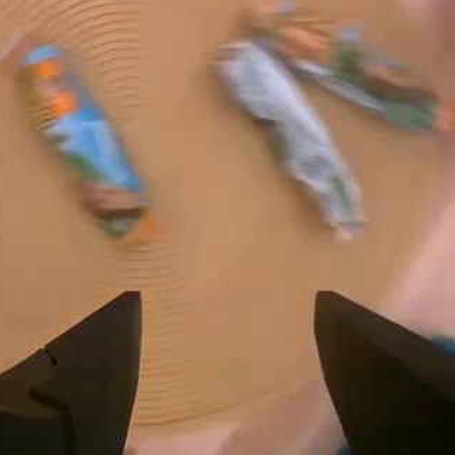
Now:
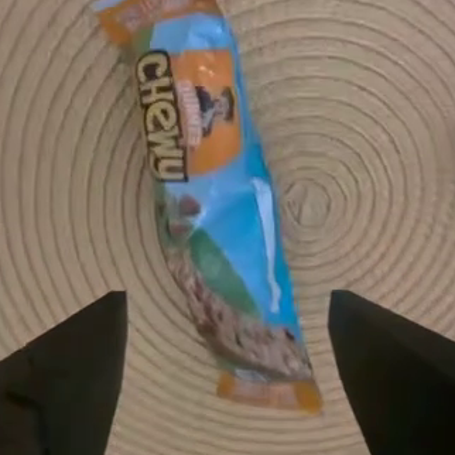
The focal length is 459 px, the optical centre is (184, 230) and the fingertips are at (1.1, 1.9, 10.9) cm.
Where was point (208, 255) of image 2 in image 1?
[79, 162]
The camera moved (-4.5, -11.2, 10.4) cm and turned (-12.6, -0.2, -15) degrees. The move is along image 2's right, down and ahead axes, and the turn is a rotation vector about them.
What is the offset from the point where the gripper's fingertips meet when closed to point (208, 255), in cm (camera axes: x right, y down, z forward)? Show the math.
In image 1: (79, 162)
Lens distortion: small
Without the rotation = (79, 162) rotated by (12.6, 0.2, 15) degrees = (110, 28)
Shift in y = 28 - 255 = -227 px
Pixels from centre = 28 - 230 = -202 px
Depth = (focal length · move down - pixels from centre · move ahead) / shift = (459 · (-11.2) - (-202) · 10.4) / (-227) = (-5140.8 - (-2100.8)) / (-227) = -3040 / (-227) = 13.4 cm
Right of the camera = (x - centre x) · depth / focal length = (208 - 184) · 13.4 / 459 = 0.7 cm
Down from the camera = (y - centre y) · depth / focal length = (255 - 230) · 13.4 / 459 = 0.7 cm
From the fingertips = (right, down, depth) - fingertips = (0.7, 0.7, 13.4) - (1.1, 1.9, 10.9) = (-0.4, -1.2, 2.5) cm
Between the fingers? no
